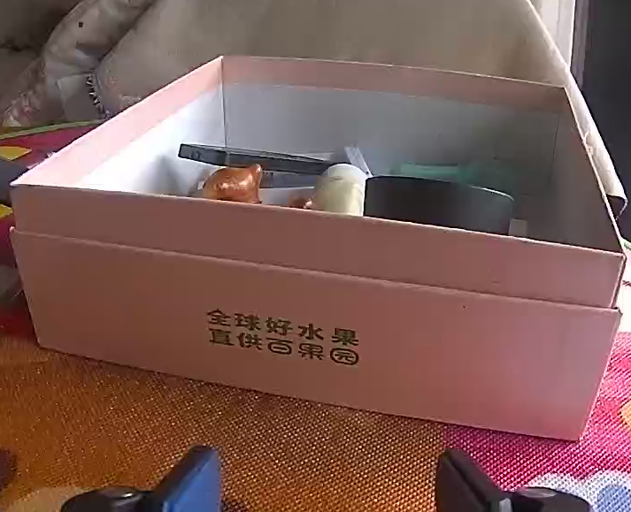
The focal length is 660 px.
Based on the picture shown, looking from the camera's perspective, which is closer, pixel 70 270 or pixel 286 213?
pixel 286 213

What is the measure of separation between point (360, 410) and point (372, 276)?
51 mm

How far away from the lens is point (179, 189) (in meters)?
0.333

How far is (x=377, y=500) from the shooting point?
7.04 inches

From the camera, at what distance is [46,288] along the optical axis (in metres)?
0.219

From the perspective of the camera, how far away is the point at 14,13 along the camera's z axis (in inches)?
45.03

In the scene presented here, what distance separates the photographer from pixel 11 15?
1145 millimetres

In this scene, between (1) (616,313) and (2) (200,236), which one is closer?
(1) (616,313)

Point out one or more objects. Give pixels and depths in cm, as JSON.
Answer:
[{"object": "pink cardboard box", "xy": [316, 318], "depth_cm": 19.6}, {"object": "play mat", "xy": [140, 415], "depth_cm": 20.8}, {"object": "black cup", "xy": [440, 200], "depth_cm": 19.5}]

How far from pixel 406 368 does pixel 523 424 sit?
4.3 cm

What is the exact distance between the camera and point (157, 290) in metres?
0.206

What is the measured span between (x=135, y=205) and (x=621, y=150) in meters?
0.950

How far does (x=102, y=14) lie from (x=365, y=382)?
45.9 centimetres

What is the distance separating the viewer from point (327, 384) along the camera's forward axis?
208mm

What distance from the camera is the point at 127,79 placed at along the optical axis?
471 mm

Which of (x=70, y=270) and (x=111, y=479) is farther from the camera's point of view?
(x=70, y=270)

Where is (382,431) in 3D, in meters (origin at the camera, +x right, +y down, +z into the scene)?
(0.021, 0.055, 0.203)

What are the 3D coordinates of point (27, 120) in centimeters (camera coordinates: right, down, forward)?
(-27.3, -13.2, 57.8)
